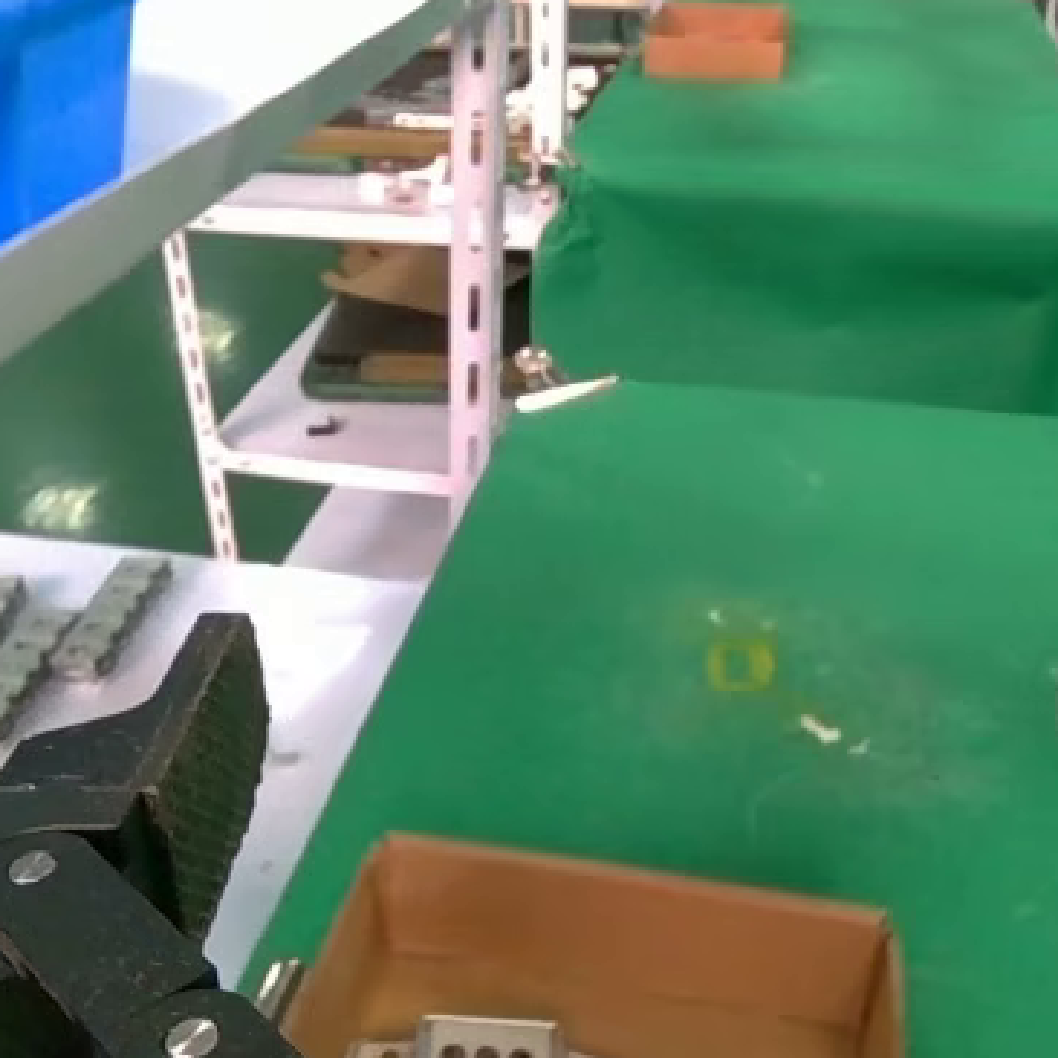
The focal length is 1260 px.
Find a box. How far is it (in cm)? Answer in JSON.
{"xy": [709, 39], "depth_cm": 164.8}
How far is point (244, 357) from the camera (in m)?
2.529
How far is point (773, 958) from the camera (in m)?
0.424
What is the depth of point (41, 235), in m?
0.277
